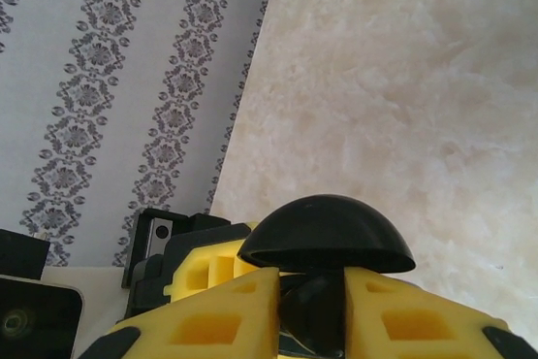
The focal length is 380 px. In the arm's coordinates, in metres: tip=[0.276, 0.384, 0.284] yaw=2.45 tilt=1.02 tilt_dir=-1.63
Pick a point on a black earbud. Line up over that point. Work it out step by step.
Black earbud: at (316, 311)
Going straight down, the gripper lands at: (312, 287)
Error right in the image ≈ 0.003 m
Error up in the image ≈ -0.005 m
Image right, in the arm's axes = (cos(yaw), sin(yaw)) = (cos(2.45), sin(2.45)) = (-0.770, 0.638)
Image up, in the arm's axes = (-sin(yaw), cos(yaw)) = (-0.638, -0.770)
Move = error right * image right + error up * image up = 0.003 * (-0.770, 0.638) + (-0.005) * (-0.638, -0.770) = (0.001, 0.006) m
New position = tip + move = (0.276, 0.384) + (0.001, 0.006) = (0.277, 0.390) m
Distance to move = sqrt(0.001^2 + 0.006^2) = 0.006 m
Lined up already (within 0.02 m)? 0.006 < 0.02, so yes
